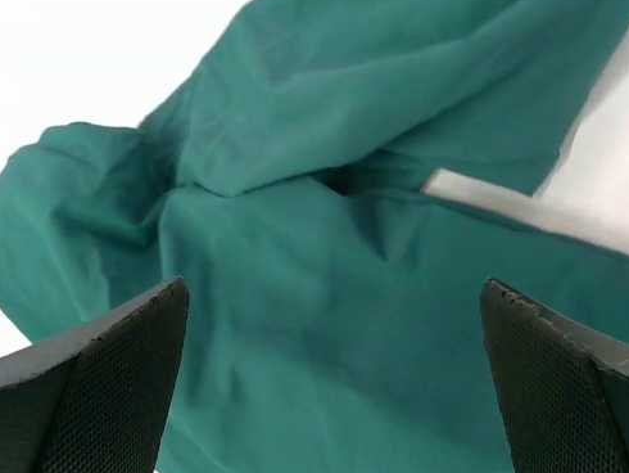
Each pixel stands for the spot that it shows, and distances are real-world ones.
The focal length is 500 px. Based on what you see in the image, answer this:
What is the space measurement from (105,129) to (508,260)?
0.261 metres

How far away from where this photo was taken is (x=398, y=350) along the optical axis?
24.3 cm

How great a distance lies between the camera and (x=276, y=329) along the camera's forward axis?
0.860 feet

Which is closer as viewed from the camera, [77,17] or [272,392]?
[272,392]

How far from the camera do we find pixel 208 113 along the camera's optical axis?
0.319m

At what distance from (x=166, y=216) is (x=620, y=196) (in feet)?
0.777

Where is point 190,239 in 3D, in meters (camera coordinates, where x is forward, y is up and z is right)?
(0.290, -0.002, -0.070)

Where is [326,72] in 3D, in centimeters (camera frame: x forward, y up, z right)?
(24.4, 7.8, 0.6)

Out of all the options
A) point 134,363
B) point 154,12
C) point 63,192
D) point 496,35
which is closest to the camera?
point 134,363

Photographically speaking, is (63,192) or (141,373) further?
(63,192)

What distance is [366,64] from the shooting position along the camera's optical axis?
231 millimetres

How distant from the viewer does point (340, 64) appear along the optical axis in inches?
9.84

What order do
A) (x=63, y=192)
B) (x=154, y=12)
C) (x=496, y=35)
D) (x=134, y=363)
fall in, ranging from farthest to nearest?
(x=154, y=12) > (x=63, y=192) > (x=496, y=35) > (x=134, y=363)

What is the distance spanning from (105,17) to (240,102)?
0.812ft

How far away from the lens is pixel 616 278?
8.61 inches

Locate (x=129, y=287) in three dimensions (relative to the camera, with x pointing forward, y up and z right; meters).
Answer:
(0.282, -0.028, -0.102)

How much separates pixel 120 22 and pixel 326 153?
1.024ft

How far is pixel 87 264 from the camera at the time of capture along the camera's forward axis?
283 mm

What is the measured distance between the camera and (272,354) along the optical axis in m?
0.254

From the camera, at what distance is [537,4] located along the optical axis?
0.673 feet

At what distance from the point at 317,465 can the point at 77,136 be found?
24.9cm

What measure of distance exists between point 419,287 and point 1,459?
208 millimetres

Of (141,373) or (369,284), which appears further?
(369,284)
